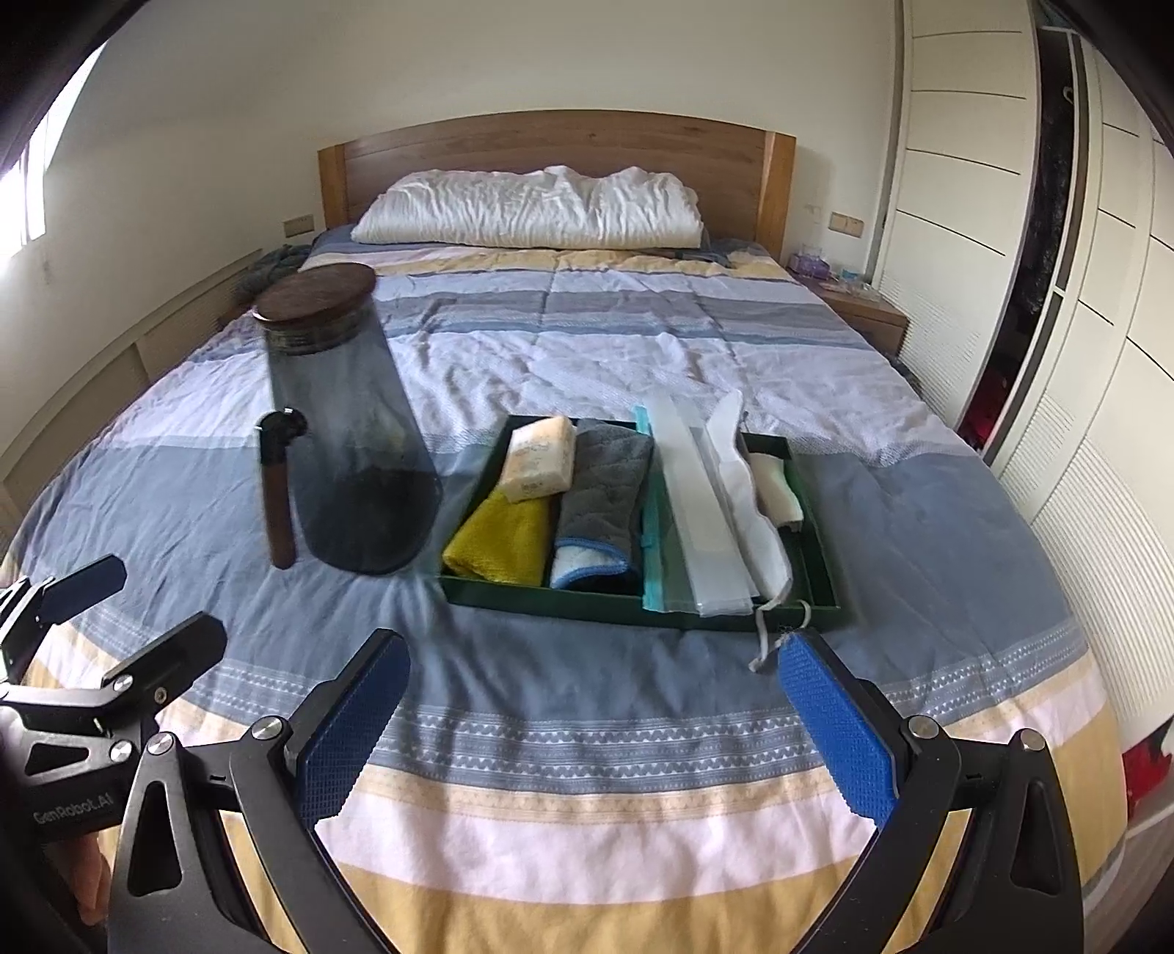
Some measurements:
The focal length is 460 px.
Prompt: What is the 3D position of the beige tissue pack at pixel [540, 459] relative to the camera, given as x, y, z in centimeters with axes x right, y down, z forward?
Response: (-4.1, -3.4, 35.5)

